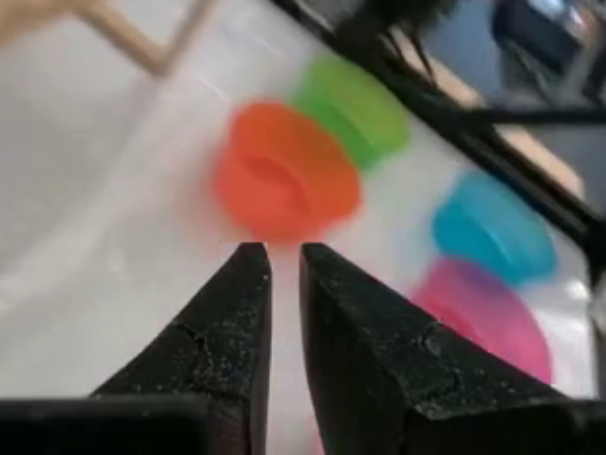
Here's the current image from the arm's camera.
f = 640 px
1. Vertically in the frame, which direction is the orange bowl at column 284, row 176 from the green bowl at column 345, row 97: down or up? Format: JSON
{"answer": "down"}
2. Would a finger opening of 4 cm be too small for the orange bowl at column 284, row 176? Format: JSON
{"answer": true}
